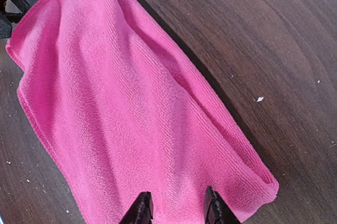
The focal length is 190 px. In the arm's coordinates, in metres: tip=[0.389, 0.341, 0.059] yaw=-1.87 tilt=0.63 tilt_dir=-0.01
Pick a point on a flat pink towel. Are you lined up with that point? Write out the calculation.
Flat pink towel: at (127, 110)
Going straight down, the gripper lands at: (186, 187)
Gap right in the image ~ -0.041 m
Gap up in the image ~ 0.053 m
Image right, in the arm's axes = (cos(yaw), sin(yaw)) = (cos(-1.87), sin(-1.87)) = (-0.295, -0.956)
Image up, in the arm's axes = (-sin(yaw), cos(yaw)) = (0.956, -0.295)
Move = gap right * image right + gap up * image up = -0.041 * (-0.295, -0.956) + 0.053 * (0.956, -0.295) = (0.063, 0.024) m
Goal = tip + move = (0.389, 0.341) + (0.063, 0.024) = (0.452, 0.365) m
Length of the move = sqrt(0.063**2 + 0.024**2) = 0.067 m
Lined up (within 0.02 m)? 0.067 >= 0.02, so no
